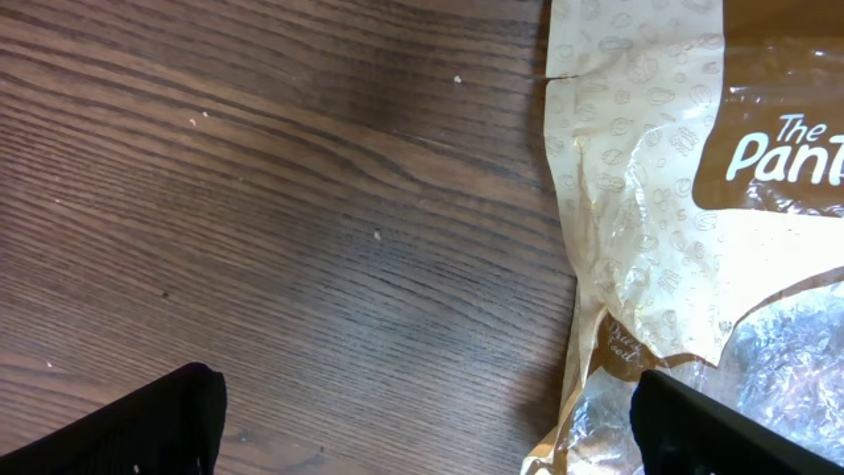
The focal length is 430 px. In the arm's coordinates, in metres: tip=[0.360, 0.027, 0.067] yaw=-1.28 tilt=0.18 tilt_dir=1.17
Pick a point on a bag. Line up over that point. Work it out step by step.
Bag: pixel (695, 94)
Spot straight below the gripper: (447, 262)
Error right in the image ≈ 0.065 m
Error up in the image ≈ 0.063 m
Image right, in the arm's axes = (cos(yaw), sin(yaw)) = (cos(-1.28), sin(-1.28)) = (0.287, -0.958)
Image up, in the arm's axes = (-sin(yaw), cos(yaw)) = (0.958, 0.287)
Move = error right × image right + error up × image up = 0.065 × (0.287, -0.958) + 0.063 × (0.958, 0.287) = (0.079, -0.044) m
New position = tip + move = (0.360, 0.027) + (0.079, -0.044) = (0.439, -0.017) m
Distance to move = √(0.079² + (-0.044)²) = 0.090 m
Lined up before the move (within 0.02 m)? 0.090 ≥ 0.02, so no
